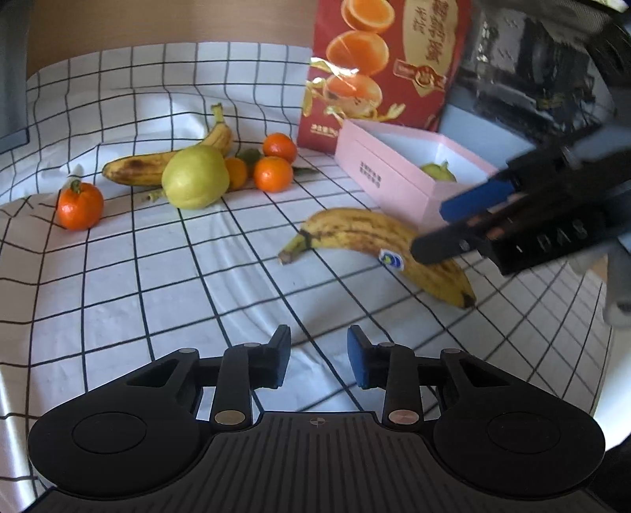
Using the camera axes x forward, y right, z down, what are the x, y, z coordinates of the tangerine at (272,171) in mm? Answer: (300, -45, -93)
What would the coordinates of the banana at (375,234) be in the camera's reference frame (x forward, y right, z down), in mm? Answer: (236, 49, -21)
